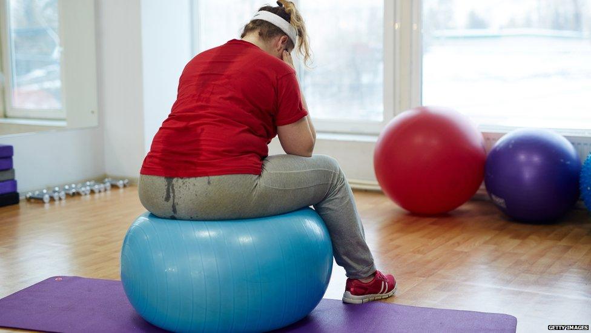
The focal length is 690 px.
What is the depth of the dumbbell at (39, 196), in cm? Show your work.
Edges: (25, 198), (50, 195)
Physical size ≈ 16.5 cm
Size in pixels = sqrt((50 - 25)^2 + (198 - 195)^2) = 25 px
Distance from the camera = focal length * physical size / size in pixels = 690 * 16.5 / 25 = 455.4 cm
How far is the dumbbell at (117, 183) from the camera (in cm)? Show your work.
Edges: (103, 182), (129, 183)
Physical size ≈ 18.8 cm
Size in pixels = sqrt((129 - 103)^2 + (183 - 182)^2) = 26 px
Distance from the camera = focal length * physical size / size in pixels = 690 * 18.8 / 26 = 498.9 cm
